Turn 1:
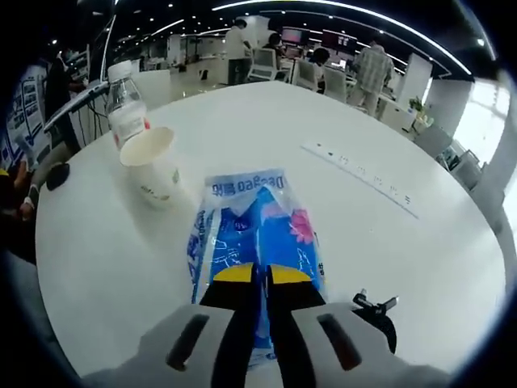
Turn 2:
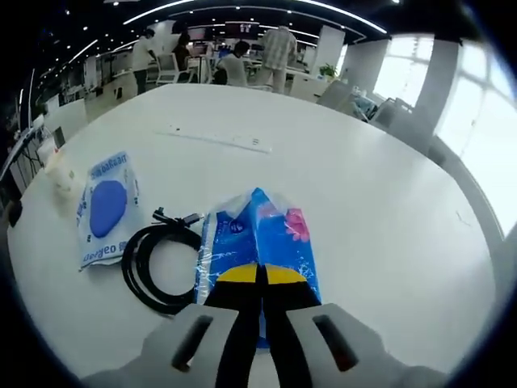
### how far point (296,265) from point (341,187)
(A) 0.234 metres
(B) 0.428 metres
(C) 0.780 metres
A

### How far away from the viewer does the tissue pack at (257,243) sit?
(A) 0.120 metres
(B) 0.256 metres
A

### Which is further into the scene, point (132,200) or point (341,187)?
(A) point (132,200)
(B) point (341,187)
B

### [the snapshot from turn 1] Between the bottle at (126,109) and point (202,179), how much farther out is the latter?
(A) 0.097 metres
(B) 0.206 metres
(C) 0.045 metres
A

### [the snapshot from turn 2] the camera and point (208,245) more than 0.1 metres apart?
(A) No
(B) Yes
B

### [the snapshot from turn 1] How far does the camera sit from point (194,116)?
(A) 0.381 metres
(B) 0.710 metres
A

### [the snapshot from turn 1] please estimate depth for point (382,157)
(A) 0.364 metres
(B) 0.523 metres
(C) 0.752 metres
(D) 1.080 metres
A

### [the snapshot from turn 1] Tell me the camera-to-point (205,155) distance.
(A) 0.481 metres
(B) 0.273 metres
B

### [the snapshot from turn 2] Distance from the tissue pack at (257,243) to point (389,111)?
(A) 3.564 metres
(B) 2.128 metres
B

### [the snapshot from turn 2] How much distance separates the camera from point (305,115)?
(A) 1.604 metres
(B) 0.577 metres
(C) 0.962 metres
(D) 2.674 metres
B

